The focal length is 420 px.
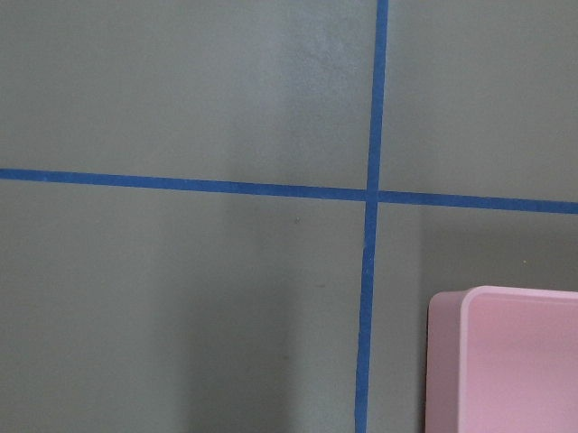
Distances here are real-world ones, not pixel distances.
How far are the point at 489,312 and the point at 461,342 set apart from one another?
0.379 feet

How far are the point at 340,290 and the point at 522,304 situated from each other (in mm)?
145

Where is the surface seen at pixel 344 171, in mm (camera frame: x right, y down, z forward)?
(47, -37, 358)

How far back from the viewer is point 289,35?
37.6cm

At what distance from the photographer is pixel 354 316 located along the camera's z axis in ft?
1.12

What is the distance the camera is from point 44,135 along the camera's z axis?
0.38 metres

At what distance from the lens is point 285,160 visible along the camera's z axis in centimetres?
36.2

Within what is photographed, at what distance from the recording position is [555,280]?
1.113 ft

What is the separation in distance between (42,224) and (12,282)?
0.06m

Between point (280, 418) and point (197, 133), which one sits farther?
point (197, 133)

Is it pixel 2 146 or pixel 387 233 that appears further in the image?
pixel 2 146

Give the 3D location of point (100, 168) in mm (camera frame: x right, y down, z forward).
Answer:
(-167, -42, 369)

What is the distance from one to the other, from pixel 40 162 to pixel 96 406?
217 mm

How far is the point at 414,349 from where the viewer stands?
0.34 metres

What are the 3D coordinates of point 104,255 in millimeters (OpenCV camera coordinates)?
(-160, 35, 359)

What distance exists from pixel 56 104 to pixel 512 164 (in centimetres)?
40.5

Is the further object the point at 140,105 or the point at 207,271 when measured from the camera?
the point at 140,105

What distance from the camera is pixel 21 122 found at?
0.38 metres

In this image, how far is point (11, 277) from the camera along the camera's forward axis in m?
0.36

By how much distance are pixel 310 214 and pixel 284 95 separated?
0.11 metres

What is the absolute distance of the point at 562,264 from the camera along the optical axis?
1.117 feet
